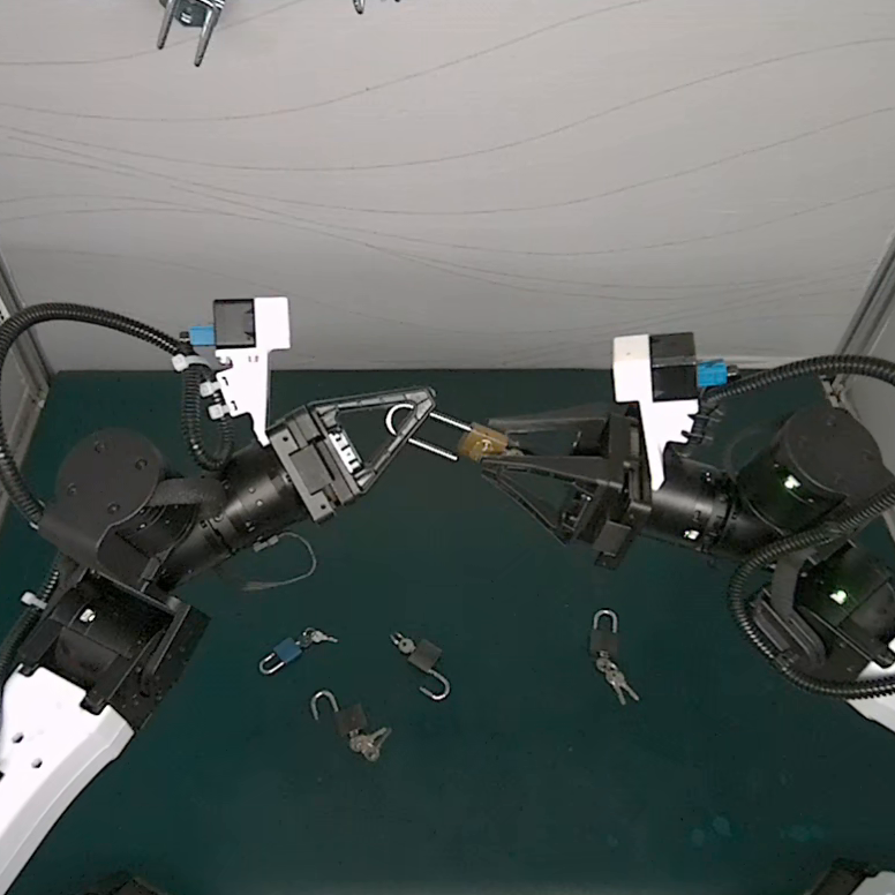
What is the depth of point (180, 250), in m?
1.10
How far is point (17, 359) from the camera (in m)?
1.21
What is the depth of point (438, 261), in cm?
112.7
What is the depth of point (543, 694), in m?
0.93
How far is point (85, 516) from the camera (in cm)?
43.6
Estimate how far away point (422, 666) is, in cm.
94.2
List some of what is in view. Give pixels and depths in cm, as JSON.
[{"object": "black padlock open shackle", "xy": [426, 654], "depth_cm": 95.1}, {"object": "black padlock with keys", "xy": [353, 720], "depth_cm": 90.3}]
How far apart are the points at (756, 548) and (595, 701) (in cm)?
45.2
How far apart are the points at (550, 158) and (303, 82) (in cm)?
30.2
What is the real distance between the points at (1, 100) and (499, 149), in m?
0.57
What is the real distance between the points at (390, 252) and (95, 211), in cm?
37.4
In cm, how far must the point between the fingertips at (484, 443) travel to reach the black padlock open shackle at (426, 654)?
46.1
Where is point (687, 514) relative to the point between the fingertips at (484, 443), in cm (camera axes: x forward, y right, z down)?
-2.6, 12.5, 4.5
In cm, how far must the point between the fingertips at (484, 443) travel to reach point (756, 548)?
18.2
